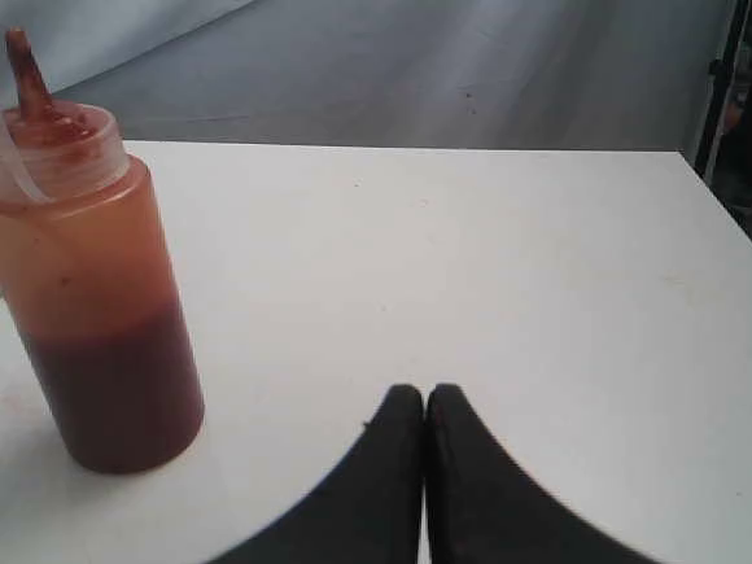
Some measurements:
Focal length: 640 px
**Question:** Which do the jaws come closer to, the red sauce at [122, 392] or the bottle at [87, 284]?
**Answer:** the bottle

**Question:** Distance between end-effector fingertips and the nozzle at [33, 96]?
**Answer:** 22.4 centimeters

